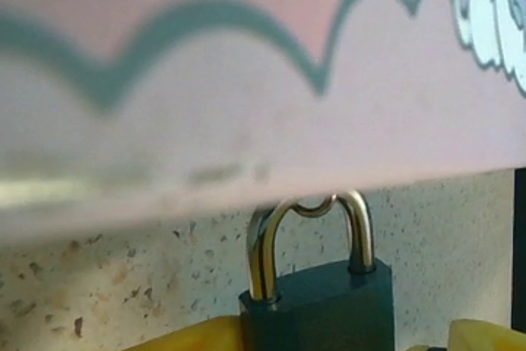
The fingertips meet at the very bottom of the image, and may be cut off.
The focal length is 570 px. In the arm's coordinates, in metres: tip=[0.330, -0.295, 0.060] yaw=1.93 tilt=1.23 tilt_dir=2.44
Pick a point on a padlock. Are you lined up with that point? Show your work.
Padlock: at (319, 325)
Going straight down, the gripper lands at: (121, 311)
Gap right in the picture ≈ -0.009 m, ignoring height (the point only appears right of the landing spot because of the viewpoint)
Gap up in the picture ≈ 0.005 m, ignoring height (the point only appears below the landing spot because of the viewpoint)
Picture right, in the arm's axes = (cos(yaw), sin(yaw)) = (cos(1.93), sin(1.93)) = (-0.352, 0.936)
Picture up, in the arm's axes = (-sin(yaw), cos(yaw)) = (-0.936, -0.352)
Move = gap right · picture right + gap up · picture up = -0.009 · (-0.352, 0.936) + 0.005 · (-0.936, -0.352) = (-0.002, -0.010) m
New position = tip + move = (0.330, -0.295) + (-0.002, -0.010) = (0.328, -0.305) m
Distance to move = √((-0.002)² + (-0.010)²) = 0.010 m
Lined up (within 0.02 m)? 0.010 < 0.02, so yes
